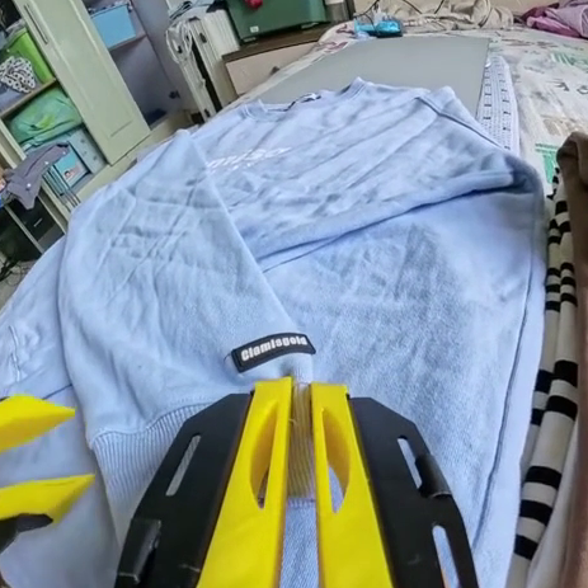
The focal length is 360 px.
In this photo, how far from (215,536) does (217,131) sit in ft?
2.102

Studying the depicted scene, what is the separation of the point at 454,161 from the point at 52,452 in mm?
412

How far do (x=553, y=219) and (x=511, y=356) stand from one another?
0.557 ft

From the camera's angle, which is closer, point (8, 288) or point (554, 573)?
point (554, 573)

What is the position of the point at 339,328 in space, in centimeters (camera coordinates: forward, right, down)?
(21.0, 2.7, 2.0)

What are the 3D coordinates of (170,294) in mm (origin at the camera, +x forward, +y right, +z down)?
(268, -94, -3)

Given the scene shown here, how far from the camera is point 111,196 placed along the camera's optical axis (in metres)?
0.512

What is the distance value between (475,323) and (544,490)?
0.093 metres

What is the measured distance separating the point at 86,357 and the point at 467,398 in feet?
0.830

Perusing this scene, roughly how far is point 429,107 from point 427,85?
0.190 meters

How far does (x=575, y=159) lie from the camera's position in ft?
0.736

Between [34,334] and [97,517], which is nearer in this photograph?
[97,517]

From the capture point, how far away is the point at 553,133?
1.235 feet

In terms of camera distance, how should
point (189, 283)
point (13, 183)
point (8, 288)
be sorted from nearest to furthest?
point (189, 283) < point (13, 183) < point (8, 288)

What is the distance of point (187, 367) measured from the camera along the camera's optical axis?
0.693 feet

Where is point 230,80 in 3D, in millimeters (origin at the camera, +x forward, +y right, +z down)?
(1807, -333, -1172)

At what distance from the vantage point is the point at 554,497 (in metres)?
0.116

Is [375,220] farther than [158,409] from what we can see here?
Yes

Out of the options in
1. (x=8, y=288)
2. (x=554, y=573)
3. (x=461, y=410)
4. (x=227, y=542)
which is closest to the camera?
(x=227, y=542)

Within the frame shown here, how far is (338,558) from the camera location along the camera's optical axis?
0.179ft

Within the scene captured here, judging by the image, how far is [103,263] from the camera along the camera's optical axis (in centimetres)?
35.5

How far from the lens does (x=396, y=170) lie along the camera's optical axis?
0.324m

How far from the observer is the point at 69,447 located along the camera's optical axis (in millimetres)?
202
